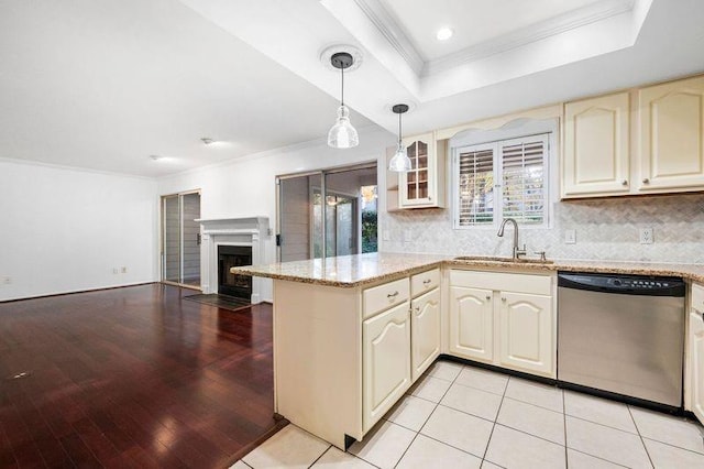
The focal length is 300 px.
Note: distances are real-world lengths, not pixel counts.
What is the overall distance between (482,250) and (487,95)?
4.56ft

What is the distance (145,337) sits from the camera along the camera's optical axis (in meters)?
3.23

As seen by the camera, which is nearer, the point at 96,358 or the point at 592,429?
the point at 592,429

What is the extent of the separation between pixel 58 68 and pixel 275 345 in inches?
106

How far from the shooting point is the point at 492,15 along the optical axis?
71.2 inches

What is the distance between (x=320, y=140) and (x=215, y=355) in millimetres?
2882

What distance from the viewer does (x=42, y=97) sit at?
9.13ft

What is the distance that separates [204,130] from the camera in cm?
374

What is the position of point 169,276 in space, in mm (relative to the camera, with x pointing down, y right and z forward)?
(951, -4089, 6727)

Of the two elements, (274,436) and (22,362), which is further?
(22,362)

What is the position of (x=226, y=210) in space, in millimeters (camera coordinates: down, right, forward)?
(-424, -2257, 5367)

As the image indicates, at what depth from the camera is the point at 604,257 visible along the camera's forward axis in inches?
94.0

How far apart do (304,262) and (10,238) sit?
5.90 metres

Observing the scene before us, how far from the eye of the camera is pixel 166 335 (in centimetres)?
330

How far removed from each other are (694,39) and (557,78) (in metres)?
0.61

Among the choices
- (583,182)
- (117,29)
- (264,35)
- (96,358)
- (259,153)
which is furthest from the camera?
(259,153)

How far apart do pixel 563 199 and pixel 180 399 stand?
10.5 ft

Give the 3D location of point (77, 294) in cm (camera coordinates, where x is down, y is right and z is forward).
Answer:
(109, -499, 545)

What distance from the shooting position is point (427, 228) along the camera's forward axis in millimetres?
3201

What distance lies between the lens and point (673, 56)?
176 centimetres

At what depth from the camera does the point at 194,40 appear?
1.99 metres

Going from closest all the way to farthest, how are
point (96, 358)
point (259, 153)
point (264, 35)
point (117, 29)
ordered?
point (264, 35)
point (117, 29)
point (96, 358)
point (259, 153)

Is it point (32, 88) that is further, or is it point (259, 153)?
point (259, 153)
